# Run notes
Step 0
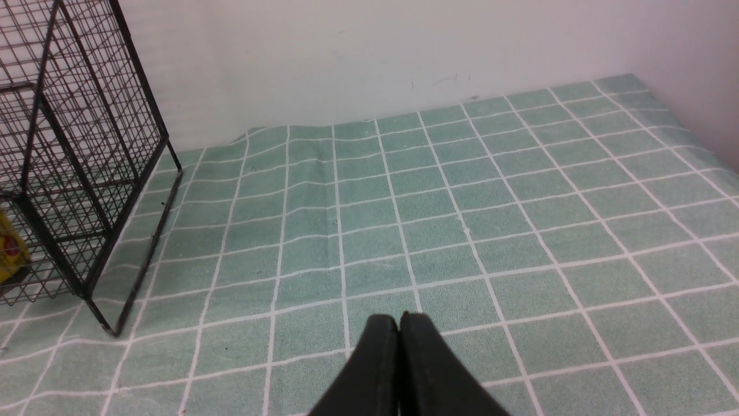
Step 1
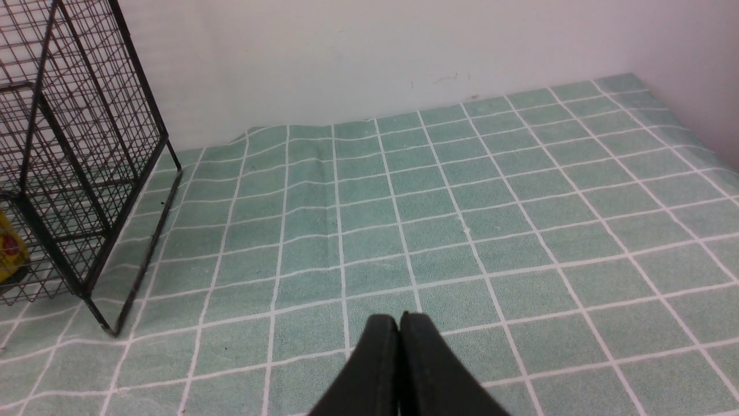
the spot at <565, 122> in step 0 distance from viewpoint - 0.542 m
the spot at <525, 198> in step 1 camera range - 0.439 m
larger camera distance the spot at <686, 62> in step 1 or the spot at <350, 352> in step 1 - the spot at <686, 62> in step 1
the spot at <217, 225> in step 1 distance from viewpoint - 0.454 m
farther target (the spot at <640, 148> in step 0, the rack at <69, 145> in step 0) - the spot at <640, 148> in step 0
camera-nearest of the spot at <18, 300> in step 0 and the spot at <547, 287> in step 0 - the spot at <547, 287> in step 0
